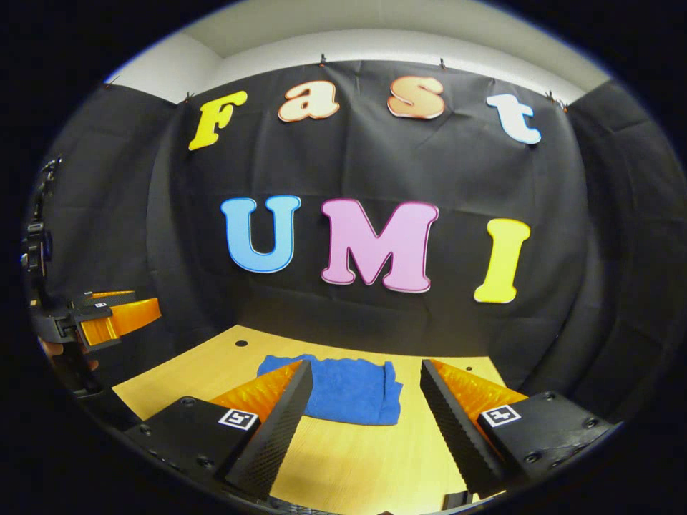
Checking pixel (208, 168) against pixel (429, 309), the farther from the camera turns out to be pixel (208, 168).
Out of pixel (336, 280) and pixel (432, 224), closest to the camera is pixel (432, 224).
Pixel (300, 116) and pixel (344, 96) sit about 183 millimeters from each other.
